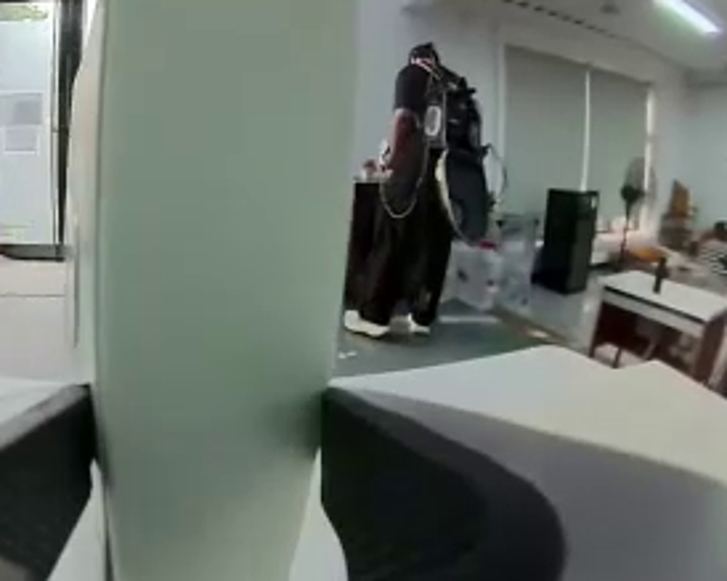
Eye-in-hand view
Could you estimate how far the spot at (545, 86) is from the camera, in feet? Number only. 13.3
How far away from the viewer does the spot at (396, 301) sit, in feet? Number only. 8.5
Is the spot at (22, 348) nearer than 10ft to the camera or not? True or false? true
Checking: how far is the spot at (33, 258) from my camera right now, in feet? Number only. 8.4
